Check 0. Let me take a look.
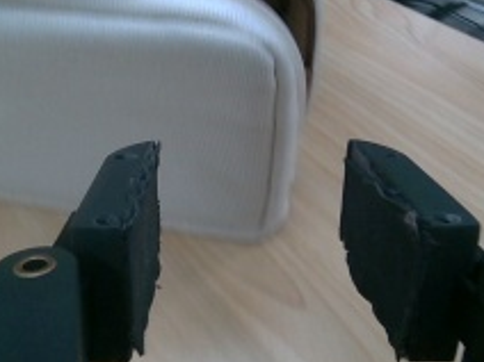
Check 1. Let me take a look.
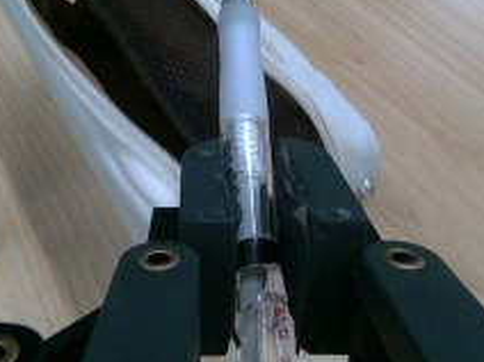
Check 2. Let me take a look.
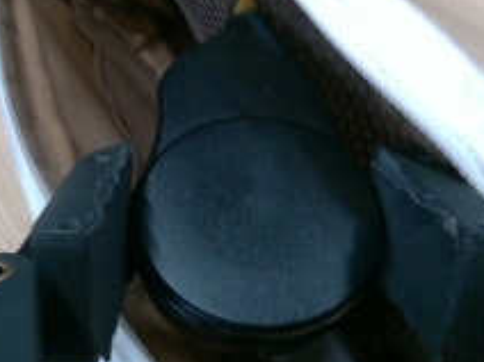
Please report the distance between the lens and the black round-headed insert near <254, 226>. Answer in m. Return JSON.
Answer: {"answer_m": 0.082}
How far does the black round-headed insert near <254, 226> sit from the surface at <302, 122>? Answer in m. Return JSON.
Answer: {"answer_m": 0.024}
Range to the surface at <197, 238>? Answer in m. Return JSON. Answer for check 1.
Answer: {"answer_m": 0.077}
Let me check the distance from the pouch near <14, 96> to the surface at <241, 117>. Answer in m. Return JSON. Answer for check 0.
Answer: {"answer_m": 0.072}
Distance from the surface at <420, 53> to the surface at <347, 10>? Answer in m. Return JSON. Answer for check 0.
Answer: {"answer_m": 0.055}
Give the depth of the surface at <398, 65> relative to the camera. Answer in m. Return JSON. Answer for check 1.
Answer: {"answer_m": 0.329}
